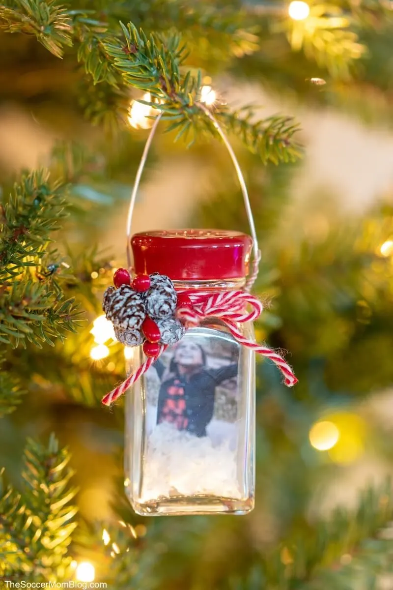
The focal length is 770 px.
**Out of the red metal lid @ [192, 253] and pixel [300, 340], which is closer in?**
the red metal lid @ [192, 253]

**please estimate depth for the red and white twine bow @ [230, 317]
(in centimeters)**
around 27.2 centimeters

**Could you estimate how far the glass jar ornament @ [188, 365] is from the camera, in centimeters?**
around 27.8 centimeters

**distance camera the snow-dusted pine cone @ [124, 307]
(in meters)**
around 0.259 meters

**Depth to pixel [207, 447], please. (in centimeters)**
around 28.2 centimeters

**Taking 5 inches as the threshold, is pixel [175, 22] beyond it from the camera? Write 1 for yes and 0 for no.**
1

